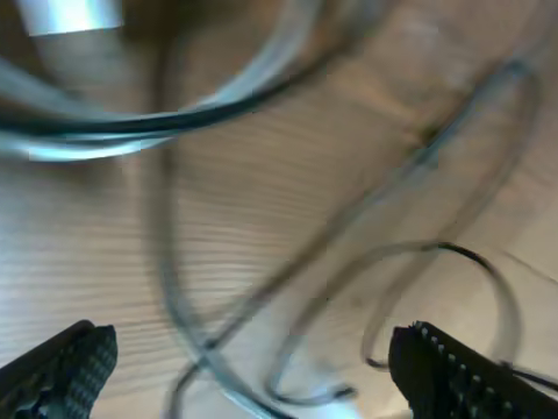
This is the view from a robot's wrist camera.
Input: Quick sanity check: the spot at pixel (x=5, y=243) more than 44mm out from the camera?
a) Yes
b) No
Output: a)
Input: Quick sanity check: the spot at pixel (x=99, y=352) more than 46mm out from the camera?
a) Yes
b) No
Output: a)
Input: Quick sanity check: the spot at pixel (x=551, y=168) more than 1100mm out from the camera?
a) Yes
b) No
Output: b)
